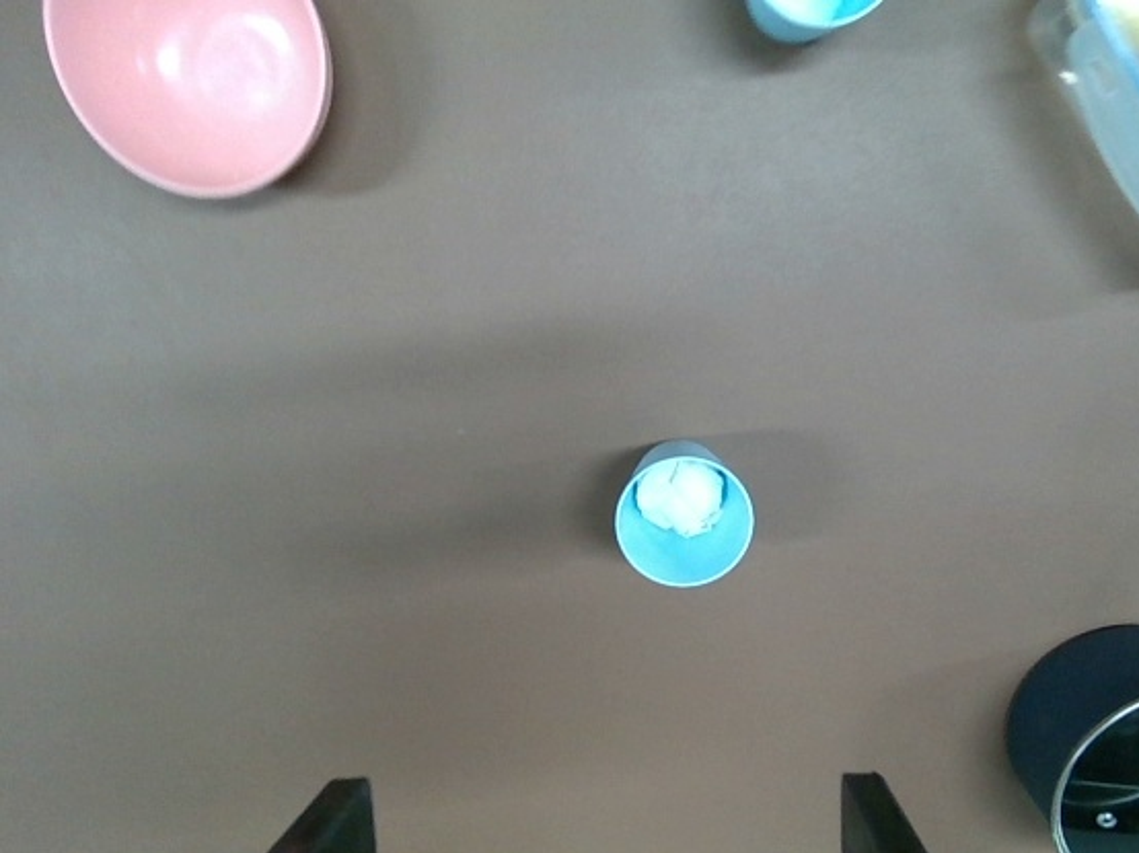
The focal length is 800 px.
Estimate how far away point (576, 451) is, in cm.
51.6
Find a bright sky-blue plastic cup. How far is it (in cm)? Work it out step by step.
Location: (673, 560)
Opposite edges: (634, 566), (730, 470)
Apparent size = √((730 − 634)² + (566 − 470)²) = 136 px
Physical size ≈ 8.2 cm
Depth = focal length × physical size / apparent size = 800 × 8.2 / 136 = 48.2 cm
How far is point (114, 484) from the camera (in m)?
0.52
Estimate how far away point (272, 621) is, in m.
0.55
